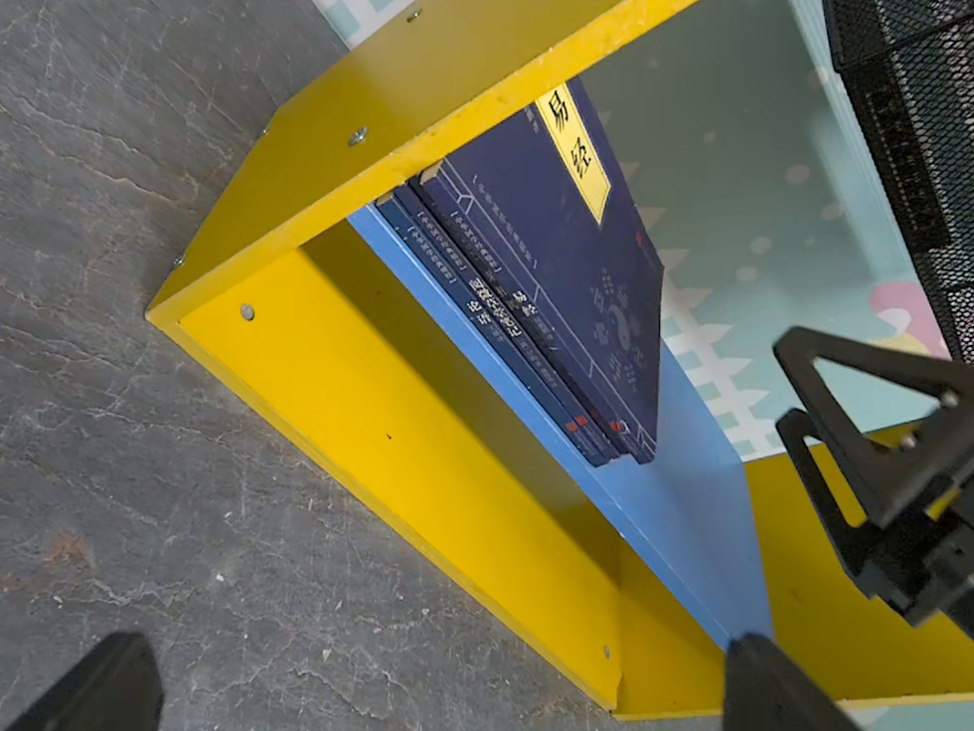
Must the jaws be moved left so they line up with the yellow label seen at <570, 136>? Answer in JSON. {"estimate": false}
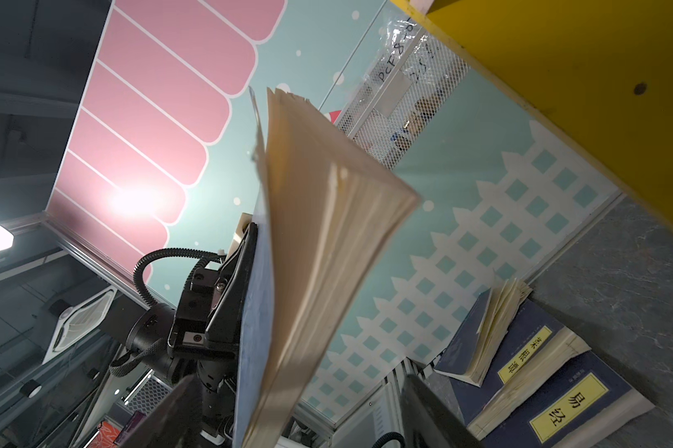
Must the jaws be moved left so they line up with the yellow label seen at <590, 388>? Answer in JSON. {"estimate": false}
